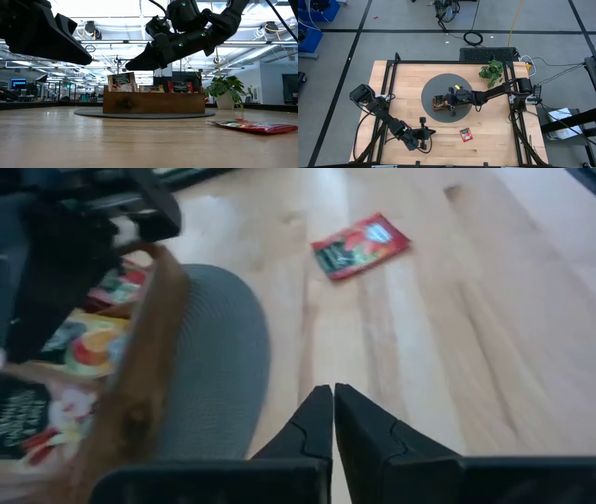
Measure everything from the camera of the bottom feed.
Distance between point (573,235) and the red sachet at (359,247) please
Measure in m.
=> 0.155m
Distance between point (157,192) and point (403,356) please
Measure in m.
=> 0.174m
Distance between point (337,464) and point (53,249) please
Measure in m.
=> 0.189m
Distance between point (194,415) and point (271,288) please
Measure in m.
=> 0.133m
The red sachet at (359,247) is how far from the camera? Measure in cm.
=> 27.7cm
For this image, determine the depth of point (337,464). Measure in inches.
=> 6.6in
